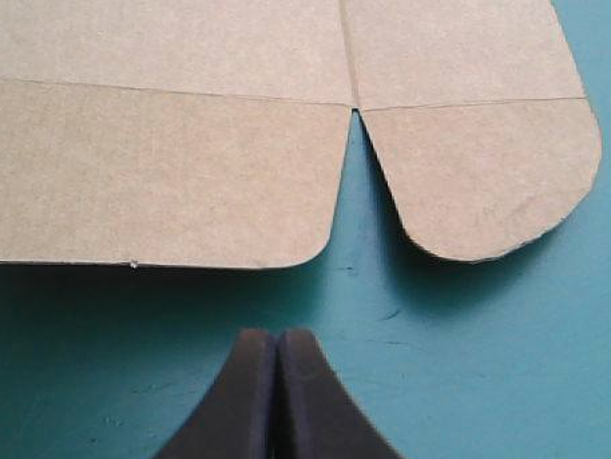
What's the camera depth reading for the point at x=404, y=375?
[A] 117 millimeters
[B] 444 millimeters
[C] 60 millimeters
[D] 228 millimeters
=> D
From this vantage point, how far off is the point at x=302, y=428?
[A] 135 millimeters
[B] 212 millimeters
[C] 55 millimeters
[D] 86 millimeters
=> D
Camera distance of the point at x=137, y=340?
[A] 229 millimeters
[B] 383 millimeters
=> A
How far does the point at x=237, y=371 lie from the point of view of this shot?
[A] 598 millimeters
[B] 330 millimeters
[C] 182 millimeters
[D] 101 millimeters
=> D
